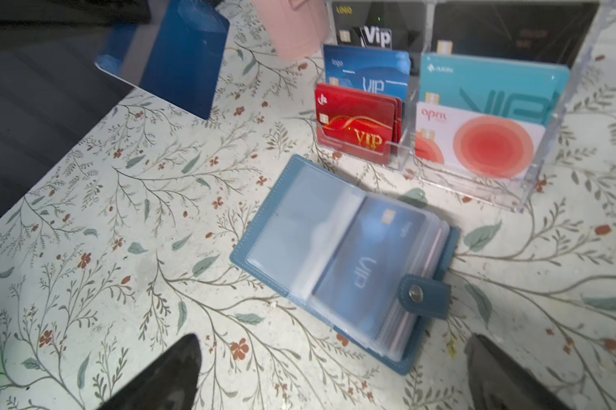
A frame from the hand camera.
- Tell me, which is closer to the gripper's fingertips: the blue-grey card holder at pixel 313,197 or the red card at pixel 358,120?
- the blue-grey card holder
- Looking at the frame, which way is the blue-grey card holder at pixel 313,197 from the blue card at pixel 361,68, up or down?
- down
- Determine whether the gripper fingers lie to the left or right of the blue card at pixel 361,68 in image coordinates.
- left
